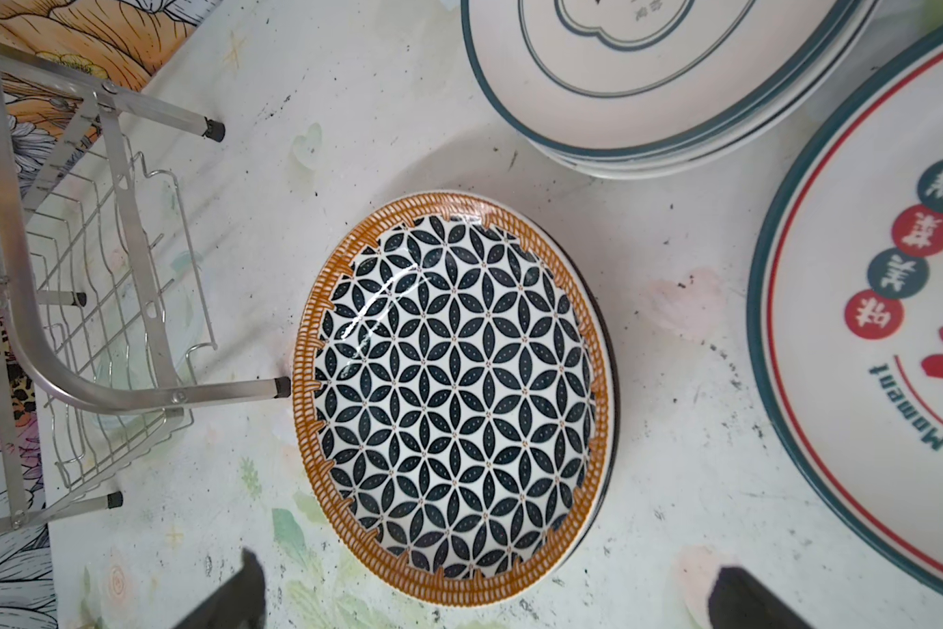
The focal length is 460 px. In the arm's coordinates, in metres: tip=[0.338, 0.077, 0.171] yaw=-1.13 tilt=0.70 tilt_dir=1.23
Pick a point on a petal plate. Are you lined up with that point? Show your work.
Petal plate: at (456, 387)
Going straight down, the gripper lands at: (647, 438)
Error right in the picture: about -0.106 m
Error up in the picture: about 0.021 m
Picture right, in the arm's axes = (cos(yaw), sin(yaw)) = (cos(-1.13), sin(-1.13)) = (0.427, -0.904)
Picture up, in the arm's axes = (-sin(yaw), cos(yaw)) = (0.904, 0.427)
Move = error right * picture right + error up * picture up = -0.106 * (0.427, -0.904) + 0.021 * (0.904, 0.427) = (-0.026, 0.105) m
Goal = tip + move = (0.338, 0.077) + (-0.026, 0.105) = (0.312, 0.182) m
Distance to move = sqrt((-0.026)^2 + 0.105^2) = 0.108 m
Lined up (within 0.02 m)? 0.108 >= 0.02, so no
